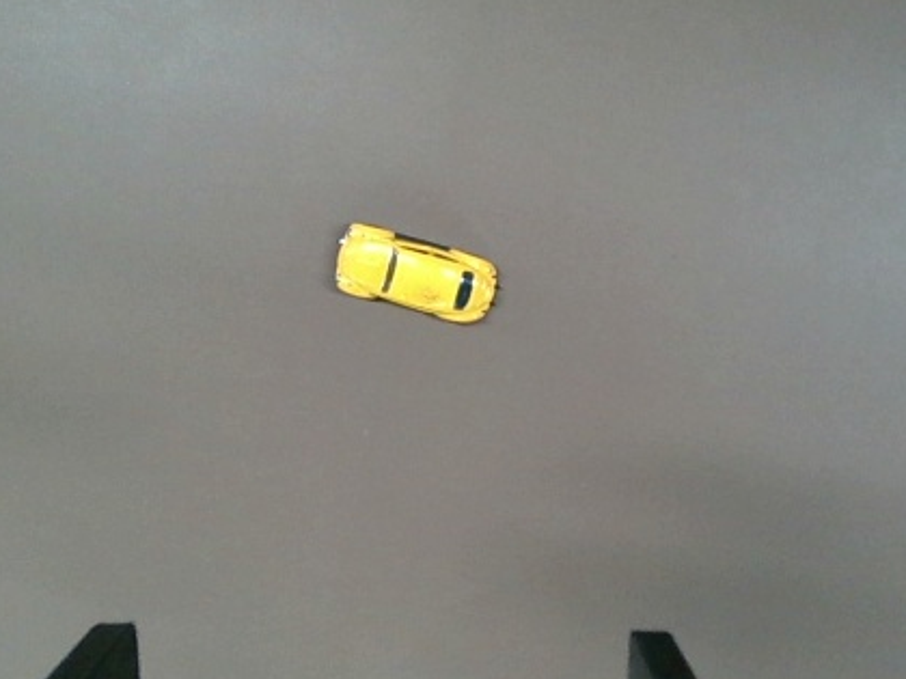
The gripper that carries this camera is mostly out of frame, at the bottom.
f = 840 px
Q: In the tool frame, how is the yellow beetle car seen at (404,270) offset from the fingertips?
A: 0.5in to the left, 2.5in up, 15.2in forward
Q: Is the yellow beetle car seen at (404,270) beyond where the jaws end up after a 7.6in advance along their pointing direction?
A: Yep
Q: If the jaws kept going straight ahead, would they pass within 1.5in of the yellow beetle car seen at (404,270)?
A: Nope
